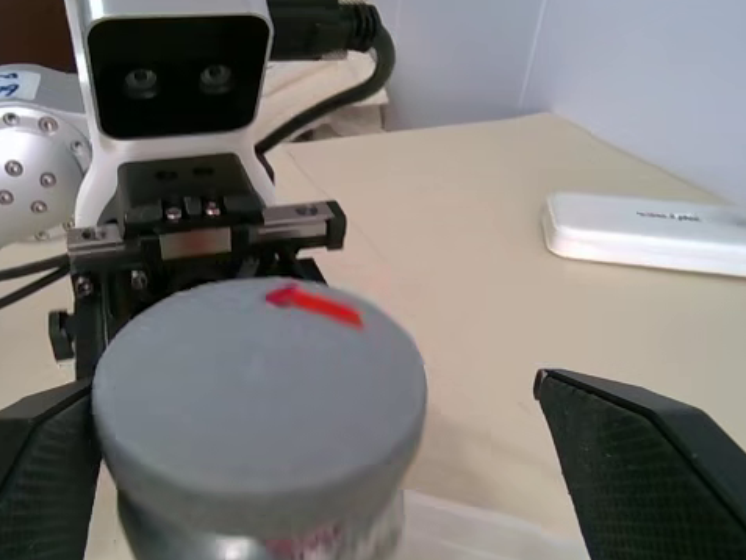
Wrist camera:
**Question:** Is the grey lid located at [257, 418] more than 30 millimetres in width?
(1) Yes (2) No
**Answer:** 1

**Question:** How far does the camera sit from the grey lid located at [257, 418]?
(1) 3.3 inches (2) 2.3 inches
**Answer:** 1

